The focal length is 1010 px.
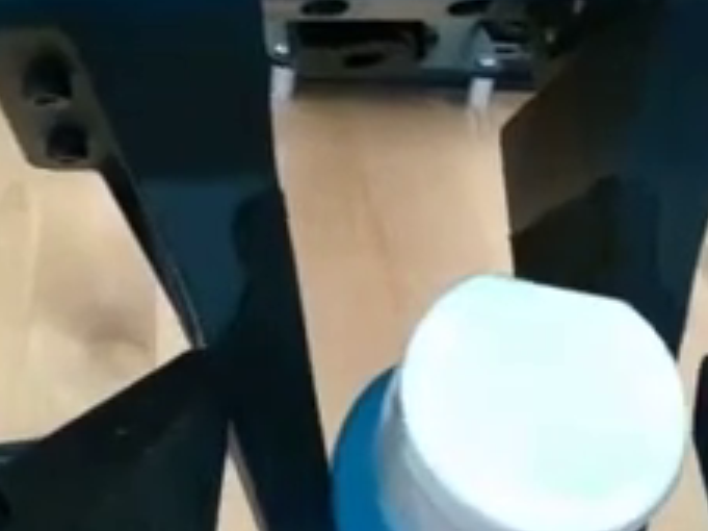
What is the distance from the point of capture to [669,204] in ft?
0.405

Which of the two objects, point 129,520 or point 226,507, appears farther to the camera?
point 226,507

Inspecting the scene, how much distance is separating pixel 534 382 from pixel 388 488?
1.7 cm

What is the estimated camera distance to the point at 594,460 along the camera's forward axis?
0.298 ft

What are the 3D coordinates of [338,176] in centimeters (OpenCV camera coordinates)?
(-0.7, -4.1, 46.9)

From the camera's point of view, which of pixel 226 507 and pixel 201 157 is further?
pixel 226 507

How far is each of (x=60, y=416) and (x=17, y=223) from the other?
4.28 inches

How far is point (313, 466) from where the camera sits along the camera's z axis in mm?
115

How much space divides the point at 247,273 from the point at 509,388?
35 millimetres

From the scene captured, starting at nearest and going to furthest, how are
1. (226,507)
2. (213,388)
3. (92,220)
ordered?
(213,388), (226,507), (92,220)

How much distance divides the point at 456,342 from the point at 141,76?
0.043 m

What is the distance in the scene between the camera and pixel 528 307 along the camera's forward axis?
97 millimetres

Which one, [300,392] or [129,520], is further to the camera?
[300,392]

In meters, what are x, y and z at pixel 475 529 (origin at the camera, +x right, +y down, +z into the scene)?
(0.011, 0.023, 0.089)

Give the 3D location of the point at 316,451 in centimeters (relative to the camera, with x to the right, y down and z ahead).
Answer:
(-0.4, 2.1, 11.5)

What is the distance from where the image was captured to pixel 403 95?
1.762 feet

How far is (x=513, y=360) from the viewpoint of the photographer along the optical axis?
0.308ft

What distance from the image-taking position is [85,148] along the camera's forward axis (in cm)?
13.5

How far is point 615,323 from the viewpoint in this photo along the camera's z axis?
0.320 feet

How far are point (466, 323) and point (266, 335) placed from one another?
0.091ft

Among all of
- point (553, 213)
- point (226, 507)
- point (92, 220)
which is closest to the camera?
point (553, 213)

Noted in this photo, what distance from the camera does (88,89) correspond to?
4.17 inches
